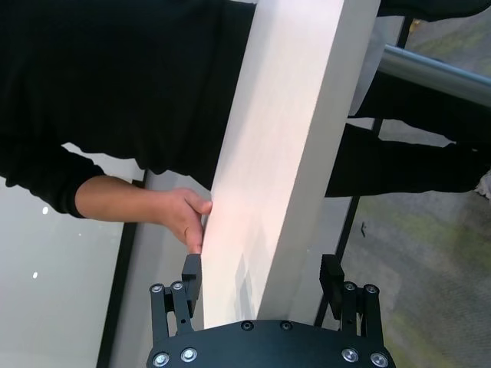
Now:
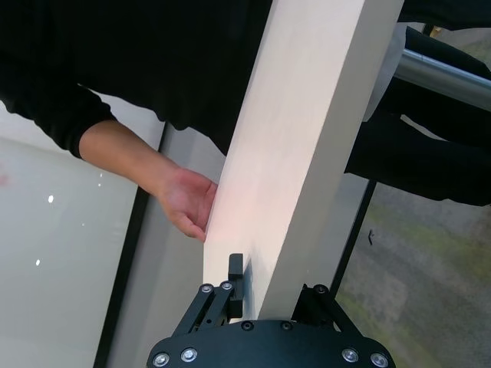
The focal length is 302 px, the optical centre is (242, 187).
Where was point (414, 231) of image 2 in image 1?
[404, 220]
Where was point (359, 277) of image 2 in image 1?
[354, 269]
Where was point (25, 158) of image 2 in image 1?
hidden
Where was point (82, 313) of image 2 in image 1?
[81, 322]
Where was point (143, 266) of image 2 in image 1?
[140, 271]
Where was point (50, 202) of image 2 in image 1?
[44, 214]
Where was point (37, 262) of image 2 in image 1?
[35, 274]
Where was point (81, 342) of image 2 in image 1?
[82, 351]
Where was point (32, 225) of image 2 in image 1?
[26, 236]
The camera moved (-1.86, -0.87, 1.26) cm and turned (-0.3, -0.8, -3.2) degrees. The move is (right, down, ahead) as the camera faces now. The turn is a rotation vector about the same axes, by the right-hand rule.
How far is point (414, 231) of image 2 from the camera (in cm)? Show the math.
In image 1: (404, 220)
Lens distortion: small
Corrected for the turn = (404, 220) rotated by (0.3, 0.8, 3.2) degrees = (407, 228)
Shift in x = 407 − 414 = -7 px, too small to triangulate
Depth by eye ≈ 113.2 cm
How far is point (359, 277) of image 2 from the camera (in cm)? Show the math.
In image 1: (354, 269)
Lens distortion: small
Corrected for the turn = (354, 269) rotated by (0.3, 0.8, 3.2) degrees = (354, 274)
Shift in x = 354 − 359 = -5 px, too small to triangulate
Depth by eye ≈ 137.4 cm
